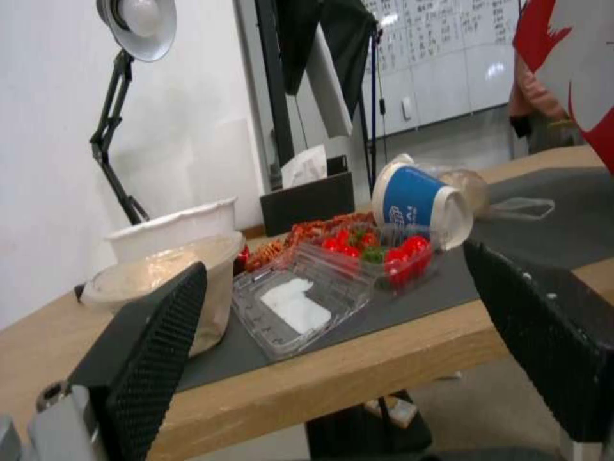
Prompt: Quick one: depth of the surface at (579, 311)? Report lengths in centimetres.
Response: The depth is 7.4 cm.

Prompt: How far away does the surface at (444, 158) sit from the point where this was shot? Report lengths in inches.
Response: Looks like 120.3 in.

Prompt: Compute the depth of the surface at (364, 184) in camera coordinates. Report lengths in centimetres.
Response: It's about 287.0 cm away.

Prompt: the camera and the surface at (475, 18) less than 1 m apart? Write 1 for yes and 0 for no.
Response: 0

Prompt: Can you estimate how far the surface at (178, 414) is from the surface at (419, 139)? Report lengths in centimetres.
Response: About 312.3 cm apart.

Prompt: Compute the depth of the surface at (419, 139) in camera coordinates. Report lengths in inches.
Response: The surface at (419, 139) sits about 118.4 in away.

